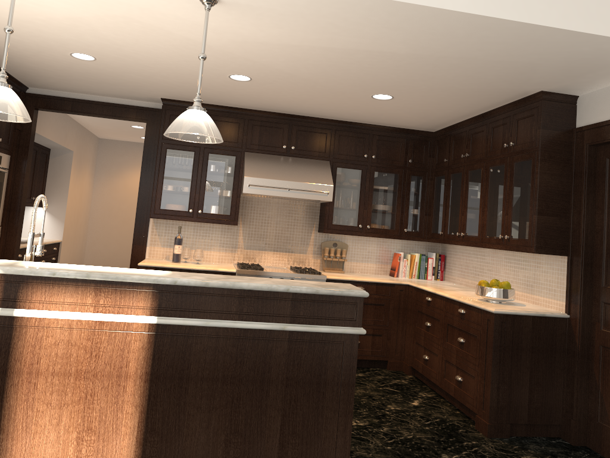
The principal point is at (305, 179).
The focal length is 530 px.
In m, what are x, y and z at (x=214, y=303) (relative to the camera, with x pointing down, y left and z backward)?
(0.60, 0.44, -2.54)

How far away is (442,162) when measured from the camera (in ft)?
18.9

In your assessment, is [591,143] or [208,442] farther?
[591,143]

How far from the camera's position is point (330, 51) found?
3597 mm

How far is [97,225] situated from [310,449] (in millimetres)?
7301

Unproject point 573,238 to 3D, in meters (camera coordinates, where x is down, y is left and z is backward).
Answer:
(0.45, -2.04, -4.01)

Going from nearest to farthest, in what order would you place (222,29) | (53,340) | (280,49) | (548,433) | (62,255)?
(53,340), (222,29), (280,49), (548,433), (62,255)

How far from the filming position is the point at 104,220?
8948 mm

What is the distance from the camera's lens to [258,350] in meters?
2.55

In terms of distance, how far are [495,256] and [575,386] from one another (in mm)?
1451

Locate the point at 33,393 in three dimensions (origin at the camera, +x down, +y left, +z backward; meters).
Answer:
(0.96, 1.22, -2.36)

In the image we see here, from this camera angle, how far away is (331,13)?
2958 millimetres

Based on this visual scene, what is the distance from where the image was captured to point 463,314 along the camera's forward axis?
4332 millimetres

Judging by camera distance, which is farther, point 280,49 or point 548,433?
point 548,433

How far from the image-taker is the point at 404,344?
5.46 meters

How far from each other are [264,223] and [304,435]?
345 cm

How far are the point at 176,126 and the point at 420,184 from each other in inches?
150

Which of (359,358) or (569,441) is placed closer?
(569,441)

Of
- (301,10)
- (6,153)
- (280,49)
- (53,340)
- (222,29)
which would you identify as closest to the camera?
(53,340)

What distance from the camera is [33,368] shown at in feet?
7.78

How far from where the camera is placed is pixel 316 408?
2586 mm

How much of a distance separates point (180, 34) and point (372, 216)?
3.13m

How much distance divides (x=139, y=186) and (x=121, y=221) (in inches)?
143
